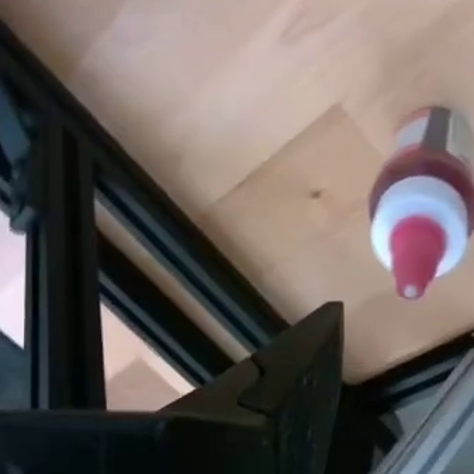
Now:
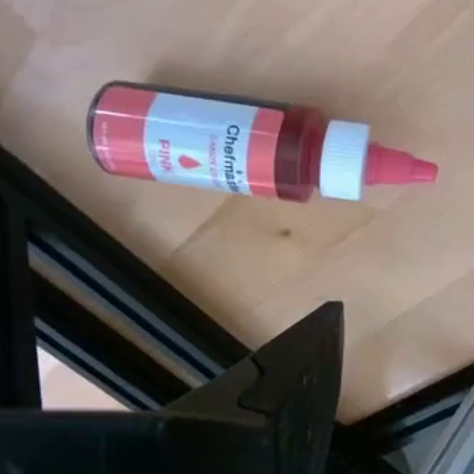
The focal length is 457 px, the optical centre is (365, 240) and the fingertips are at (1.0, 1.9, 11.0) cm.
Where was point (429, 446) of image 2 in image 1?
[420, 408]
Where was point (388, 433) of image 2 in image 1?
[386, 396]
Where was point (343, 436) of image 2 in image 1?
[347, 395]
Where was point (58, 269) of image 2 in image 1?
[120, 217]
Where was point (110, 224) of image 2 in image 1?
[159, 175]
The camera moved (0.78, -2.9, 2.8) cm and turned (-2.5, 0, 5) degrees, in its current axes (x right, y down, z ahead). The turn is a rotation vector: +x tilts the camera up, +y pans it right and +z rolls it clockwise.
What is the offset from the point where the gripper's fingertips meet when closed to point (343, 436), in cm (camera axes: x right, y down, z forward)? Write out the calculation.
Same point in image 1: (347, 395)
Lens distortion: small
Corrected for the turn = (347, 395) rotated by (2.5, 0, -5) degrees = (360, 374)
Disparity in y = 374 - 436 = -62 px
Pixels from centre = 374 - 240 = 134 px
Depth = (focal length * move down - pixels from centre * move ahead) / disparity = (457 * (-2.9) - 134 * 2.8) / (-62) = (-1325.3 - 375.2) / (-62) = -1700.5 / (-62) = 27.4 cm
Right of the camera = (x - centre x) * depth / focal length = (343 - 365) * 27.4 / 457 = -1.3 cm
Down from the camera = (y - centre y) * depth / focal length = (436 - 240) * 27.4 / 457 = 11.8 cm
From the fingertips = (right, down, depth) - fingertips = (-1.3, 11.8, 27.4) - (1.0, 1.9, 11.0) = (-2.3, 9.9, 16.4) cm
Would closing now pinch that exact spot? no
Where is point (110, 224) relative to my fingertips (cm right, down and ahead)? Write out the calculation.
Same point in image 1: (159, 175)
Lens distortion: small
Corrected for the turn = (159, 175) rotated by (2.5, 0, -5) degrees = (152, 173)
Disparity in y = 173 - 224 = -51 px
Pixels from centre = 173 - 240 = -67 px
Depth = (focal length * move down - pixels from centre * move ahead) / disparity = (457 * (-2.9) - (-67) * 2.8) / (-51) = (-1325.3 - (-187.6)) / (-51) = -1137.7 / (-51) = 22.3 cm
Right of the camera = (x - centre x) * depth / focal length = (110 - 365) * 22.3 / 457 = -12.4 cm
Down from the camera = (y - centre y) * depth / focal length = (224 - 240) * 22.3 / 457 = -0.8 cm
From the fingertips = (right, down, depth) - fingertips = (-12.4, -0.8, 22.3) - (1.0, 1.9, 11.0) = (-13.4, -2.7, 11.3) cm
Would closing now pinch that exact spot? no
